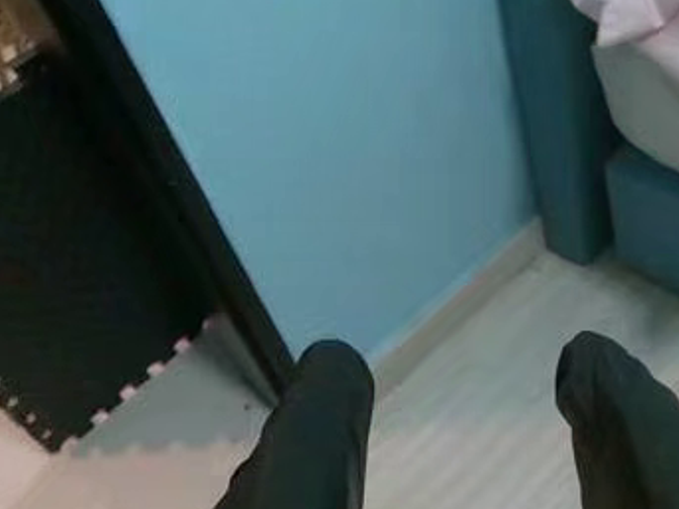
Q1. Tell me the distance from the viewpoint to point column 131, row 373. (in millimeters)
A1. Close to 1175 millimeters.

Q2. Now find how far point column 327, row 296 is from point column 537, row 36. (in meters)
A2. Looks like 0.362 meters.

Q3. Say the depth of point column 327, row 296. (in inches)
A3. 35.7 inches from the camera.

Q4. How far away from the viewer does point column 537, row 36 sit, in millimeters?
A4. Estimated at 850 millimeters.

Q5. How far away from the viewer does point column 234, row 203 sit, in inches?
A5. 30.8 inches.

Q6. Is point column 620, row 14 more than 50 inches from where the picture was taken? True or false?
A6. False.

